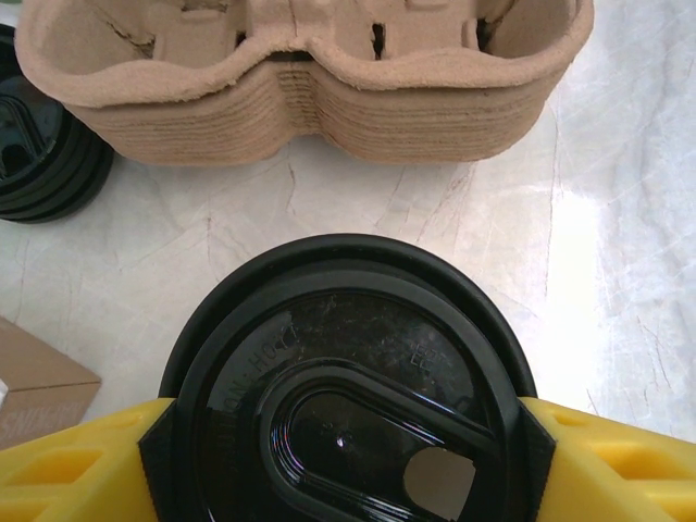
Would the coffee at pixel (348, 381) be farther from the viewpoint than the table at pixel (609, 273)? Nope
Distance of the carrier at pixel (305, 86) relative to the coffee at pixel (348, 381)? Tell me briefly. It comes to 4.9 inches.
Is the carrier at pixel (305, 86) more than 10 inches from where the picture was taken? Nope
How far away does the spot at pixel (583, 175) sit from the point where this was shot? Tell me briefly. About 9.0 inches from the camera.
